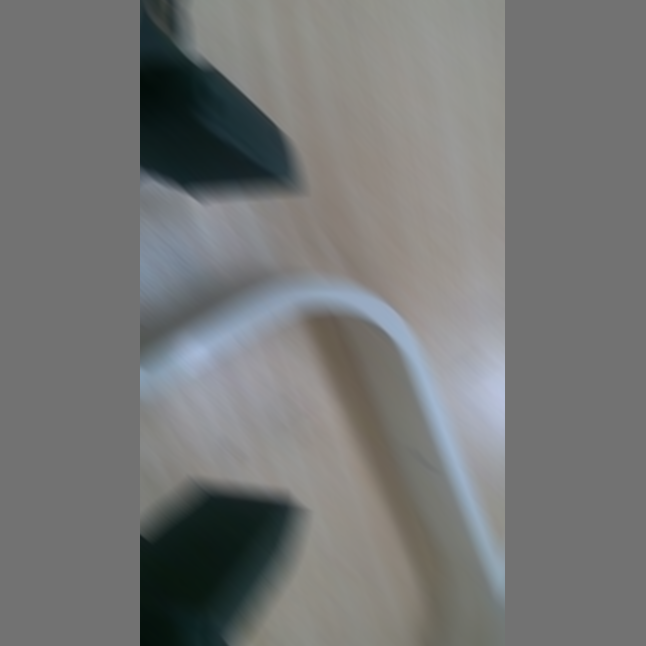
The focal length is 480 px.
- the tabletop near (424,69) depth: 16.4 cm
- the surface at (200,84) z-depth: 6.3 cm
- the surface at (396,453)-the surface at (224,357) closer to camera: The surface at (224,357)
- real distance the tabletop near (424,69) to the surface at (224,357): 12.0 cm
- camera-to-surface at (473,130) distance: 17.9 cm
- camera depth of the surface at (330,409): 15.9 cm
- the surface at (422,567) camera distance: 19.1 cm
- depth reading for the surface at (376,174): 15.8 cm
